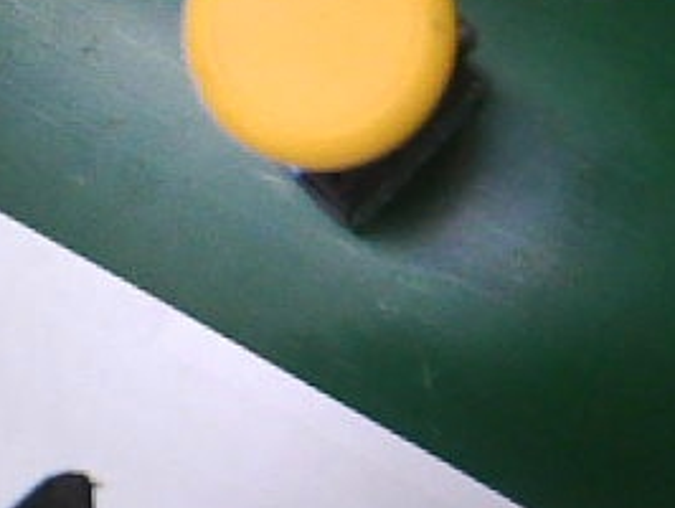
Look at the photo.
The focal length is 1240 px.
1. Farther one, the spot at <539, 379> or the spot at <252, 125>? Answer in JSON.
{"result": "spot at <539, 379>"}
2. Let me know the depth of the spot at <658, 265>. In cm, please. Roughly is fine. Answer in JSON.
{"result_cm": 23}
3. What's the depth of the spot at <612, 6> in this frame? In cm, please. Roughly is fine. Answer in JSON.
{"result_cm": 24}
4. How far is the spot at <625, 199> located from the spot at <239, 336>? In cm, please. Roughly is fine. Answer in JSON.
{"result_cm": 8}
5. If I drew a straight line from the spot at <612, 6> to the spot at <658, 265>, how long would it be? In cm, please. Roughly is fine. Answer in JSON.
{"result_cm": 5}
6. The spot at <508, 87>: more than 50 centimeters from the lens or not? Answer in JSON.
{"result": false}
